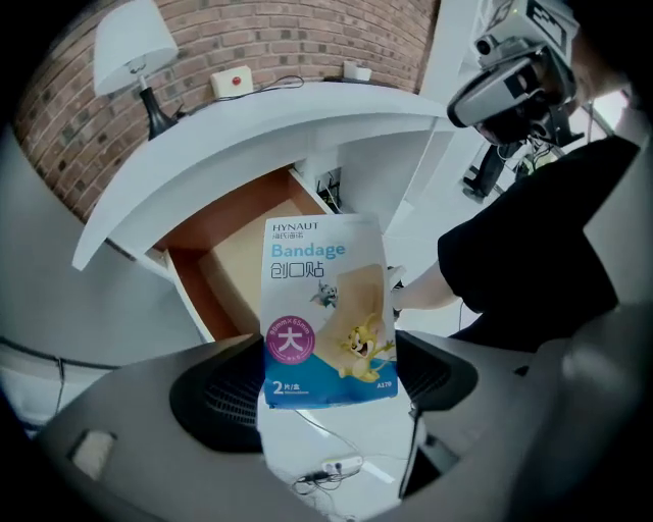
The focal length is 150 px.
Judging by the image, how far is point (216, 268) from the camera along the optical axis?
302 mm

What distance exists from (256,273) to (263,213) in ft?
0.492

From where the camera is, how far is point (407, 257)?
0.942m

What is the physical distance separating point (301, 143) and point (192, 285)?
31.1 cm

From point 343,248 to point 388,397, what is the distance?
0.095 meters

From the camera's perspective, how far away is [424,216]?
1.081 m

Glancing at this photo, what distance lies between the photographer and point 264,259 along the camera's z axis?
91mm

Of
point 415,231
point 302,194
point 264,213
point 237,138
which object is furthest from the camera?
point 415,231

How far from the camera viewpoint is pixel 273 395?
68 millimetres

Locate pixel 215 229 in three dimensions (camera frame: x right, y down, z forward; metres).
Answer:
(-0.238, -0.061, 0.274)

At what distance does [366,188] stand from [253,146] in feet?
2.617

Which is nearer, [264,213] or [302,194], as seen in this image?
[302,194]

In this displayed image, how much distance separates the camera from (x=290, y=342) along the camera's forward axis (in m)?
0.079

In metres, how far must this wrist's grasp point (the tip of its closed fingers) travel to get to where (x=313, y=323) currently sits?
0.037

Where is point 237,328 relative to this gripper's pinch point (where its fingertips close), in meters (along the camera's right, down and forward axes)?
(-0.205, 0.094, 0.171)

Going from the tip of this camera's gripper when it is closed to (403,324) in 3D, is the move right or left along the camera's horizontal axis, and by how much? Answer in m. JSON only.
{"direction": "right", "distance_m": 0.393}

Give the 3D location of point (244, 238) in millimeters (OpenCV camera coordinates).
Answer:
(-202, -50, 333)

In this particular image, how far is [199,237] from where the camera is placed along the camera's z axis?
0.251 meters

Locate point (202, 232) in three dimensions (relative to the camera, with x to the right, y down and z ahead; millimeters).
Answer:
(-252, -52, 250)

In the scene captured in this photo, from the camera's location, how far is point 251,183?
247mm

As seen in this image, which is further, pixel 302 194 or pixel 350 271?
pixel 302 194

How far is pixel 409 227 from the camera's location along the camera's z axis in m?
1.017

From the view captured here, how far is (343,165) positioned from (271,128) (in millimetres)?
899

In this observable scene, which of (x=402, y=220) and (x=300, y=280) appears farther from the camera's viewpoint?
(x=402, y=220)

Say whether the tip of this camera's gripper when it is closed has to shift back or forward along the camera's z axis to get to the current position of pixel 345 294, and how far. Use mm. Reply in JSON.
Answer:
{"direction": "back", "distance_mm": 22}

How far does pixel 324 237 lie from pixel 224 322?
0.291 m

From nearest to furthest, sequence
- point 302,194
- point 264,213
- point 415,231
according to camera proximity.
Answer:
point 302,194
point 264,213
point 415,231
